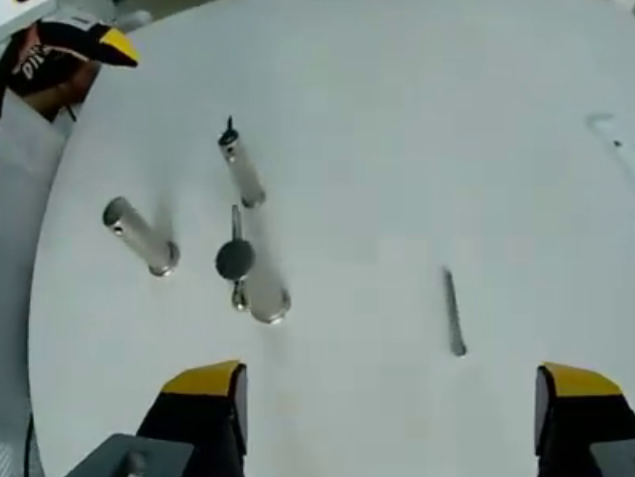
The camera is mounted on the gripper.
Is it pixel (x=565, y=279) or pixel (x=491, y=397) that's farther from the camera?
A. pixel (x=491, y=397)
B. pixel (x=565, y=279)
B
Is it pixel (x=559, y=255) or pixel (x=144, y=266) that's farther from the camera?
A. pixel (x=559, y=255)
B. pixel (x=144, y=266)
B
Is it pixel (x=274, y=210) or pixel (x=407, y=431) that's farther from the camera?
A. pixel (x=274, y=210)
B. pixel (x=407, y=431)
A
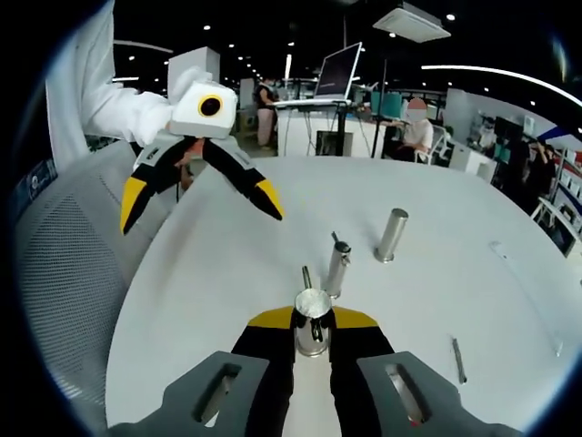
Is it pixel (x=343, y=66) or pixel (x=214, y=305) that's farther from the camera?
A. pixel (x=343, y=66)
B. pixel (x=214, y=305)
A
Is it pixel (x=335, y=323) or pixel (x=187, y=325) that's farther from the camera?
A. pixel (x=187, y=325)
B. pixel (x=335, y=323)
A
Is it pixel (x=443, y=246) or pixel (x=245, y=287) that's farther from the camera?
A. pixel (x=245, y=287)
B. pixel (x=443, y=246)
B
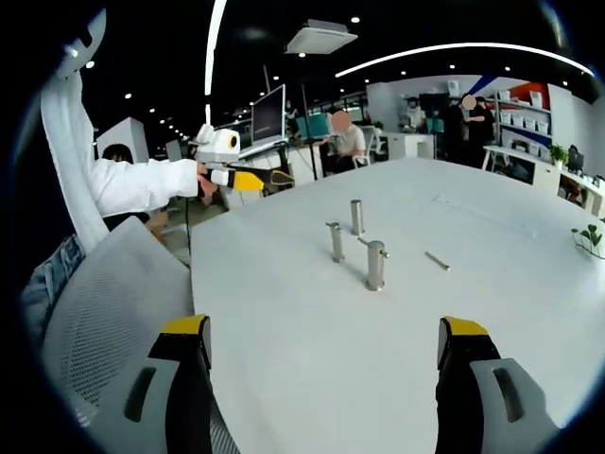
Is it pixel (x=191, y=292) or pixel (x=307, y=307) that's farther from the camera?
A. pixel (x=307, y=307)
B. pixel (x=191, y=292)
B
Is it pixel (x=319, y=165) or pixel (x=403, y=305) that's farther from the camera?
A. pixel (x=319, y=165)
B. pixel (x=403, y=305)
A
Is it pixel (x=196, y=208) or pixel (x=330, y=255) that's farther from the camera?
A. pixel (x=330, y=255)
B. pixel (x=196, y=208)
B
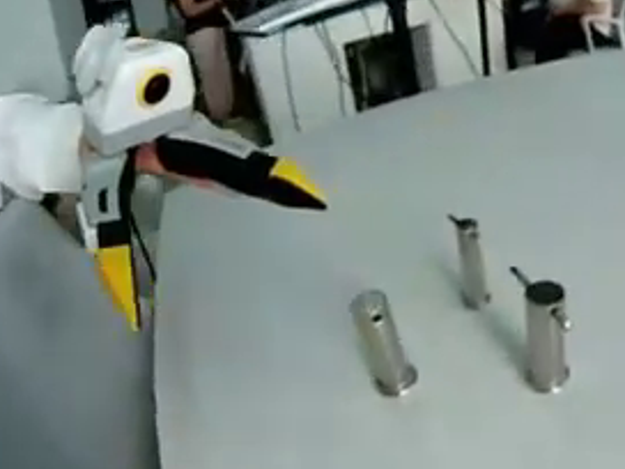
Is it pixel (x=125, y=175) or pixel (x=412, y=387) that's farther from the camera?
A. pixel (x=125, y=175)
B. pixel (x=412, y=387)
A
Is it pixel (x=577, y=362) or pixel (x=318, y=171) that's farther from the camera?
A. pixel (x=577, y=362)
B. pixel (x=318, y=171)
B
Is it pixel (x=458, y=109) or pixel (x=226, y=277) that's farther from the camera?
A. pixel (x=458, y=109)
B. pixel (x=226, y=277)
A
